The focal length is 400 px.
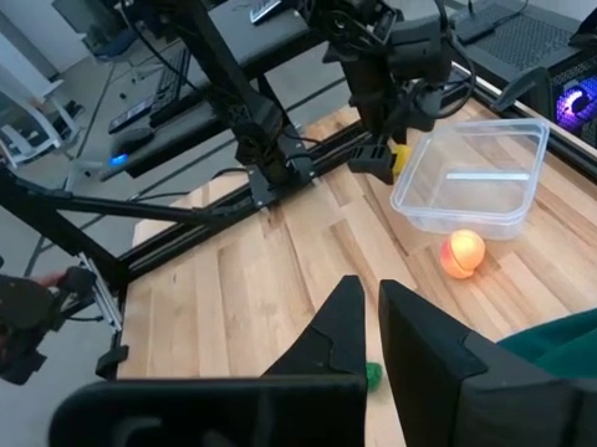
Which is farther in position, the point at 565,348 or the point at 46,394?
the point at 46,394

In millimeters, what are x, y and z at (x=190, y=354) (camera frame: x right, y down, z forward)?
(-156, 192, 597)

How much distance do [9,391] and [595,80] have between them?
2.801m

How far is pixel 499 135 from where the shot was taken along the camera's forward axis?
53.7 centimetres

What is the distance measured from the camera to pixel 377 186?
0.653 m

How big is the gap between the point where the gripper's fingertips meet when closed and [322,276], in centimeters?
47.6

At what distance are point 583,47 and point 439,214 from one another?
77.0 cm

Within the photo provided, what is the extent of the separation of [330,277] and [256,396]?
0.544 meters

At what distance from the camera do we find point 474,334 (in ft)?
0.237

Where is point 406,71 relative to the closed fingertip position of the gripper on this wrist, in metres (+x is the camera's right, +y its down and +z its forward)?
(0.111, -0.200, 0.361)

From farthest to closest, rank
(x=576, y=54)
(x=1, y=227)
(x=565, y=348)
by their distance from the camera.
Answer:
1. (x=1, y=227)
2. (x=576, y=54)
3. (x=565, y=348)

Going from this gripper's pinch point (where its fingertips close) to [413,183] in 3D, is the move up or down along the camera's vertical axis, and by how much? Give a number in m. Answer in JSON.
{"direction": "up", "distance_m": 0.075}

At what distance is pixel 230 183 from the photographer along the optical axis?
0.859m

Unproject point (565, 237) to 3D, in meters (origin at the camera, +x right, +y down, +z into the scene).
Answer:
(0.312, 0.017, 0.448)

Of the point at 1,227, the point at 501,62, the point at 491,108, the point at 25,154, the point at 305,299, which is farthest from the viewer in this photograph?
the point at 1,227

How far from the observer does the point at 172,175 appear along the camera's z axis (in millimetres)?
2608

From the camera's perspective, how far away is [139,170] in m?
1.059

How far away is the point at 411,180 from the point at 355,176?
16.4 centimetres

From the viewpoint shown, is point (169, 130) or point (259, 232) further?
point (169, 130)

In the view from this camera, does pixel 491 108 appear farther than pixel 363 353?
Yes

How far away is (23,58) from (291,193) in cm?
481.0

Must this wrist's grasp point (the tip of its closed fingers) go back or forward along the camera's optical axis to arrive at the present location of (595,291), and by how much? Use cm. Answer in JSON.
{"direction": "forward", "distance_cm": 28.7}

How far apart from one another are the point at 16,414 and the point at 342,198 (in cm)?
217.0

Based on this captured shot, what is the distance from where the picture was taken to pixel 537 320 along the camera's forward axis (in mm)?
404

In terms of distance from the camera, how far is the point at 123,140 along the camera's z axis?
3.542 ft

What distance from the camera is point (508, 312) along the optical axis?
424mm

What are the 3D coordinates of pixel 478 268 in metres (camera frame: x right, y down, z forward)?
(0.218, 0.055, 0.474)
